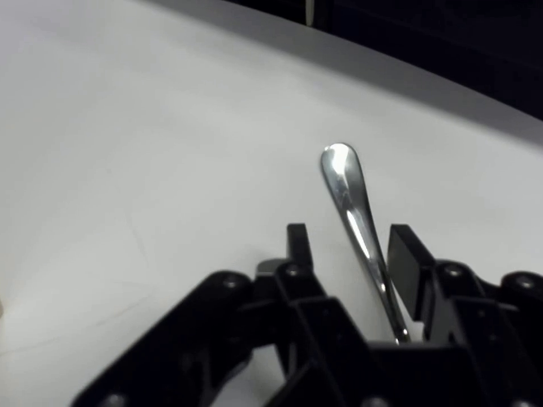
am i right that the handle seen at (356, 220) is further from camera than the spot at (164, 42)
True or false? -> false
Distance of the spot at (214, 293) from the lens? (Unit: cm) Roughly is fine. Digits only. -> 11
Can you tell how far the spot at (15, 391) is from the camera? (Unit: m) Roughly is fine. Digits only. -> 0.18
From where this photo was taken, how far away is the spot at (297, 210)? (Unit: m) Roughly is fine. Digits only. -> 0.20
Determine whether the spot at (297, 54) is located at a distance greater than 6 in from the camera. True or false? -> true
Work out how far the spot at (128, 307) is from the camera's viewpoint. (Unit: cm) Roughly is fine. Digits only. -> 19
